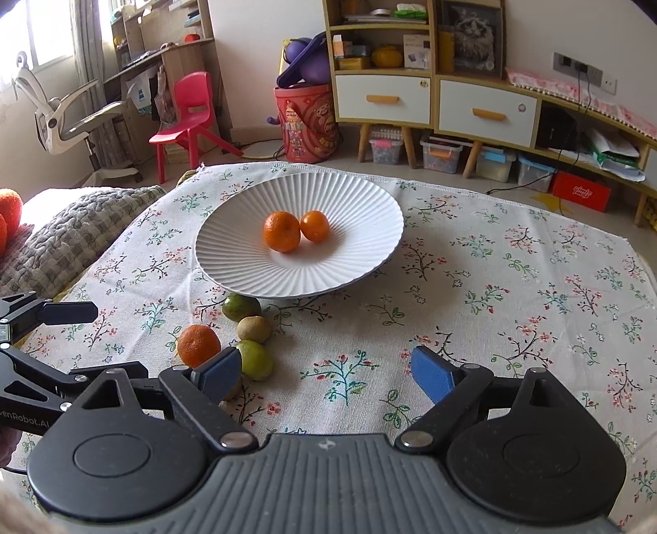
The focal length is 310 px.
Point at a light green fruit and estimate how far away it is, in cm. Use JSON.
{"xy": [256, 362], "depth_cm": 21.0}
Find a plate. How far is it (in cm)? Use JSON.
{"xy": [366, 219], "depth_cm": 31.1}
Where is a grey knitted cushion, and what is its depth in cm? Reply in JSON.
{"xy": [83, 230], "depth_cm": 36.6}
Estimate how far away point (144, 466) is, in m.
0.040
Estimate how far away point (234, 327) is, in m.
0.259
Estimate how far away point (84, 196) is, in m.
0.404
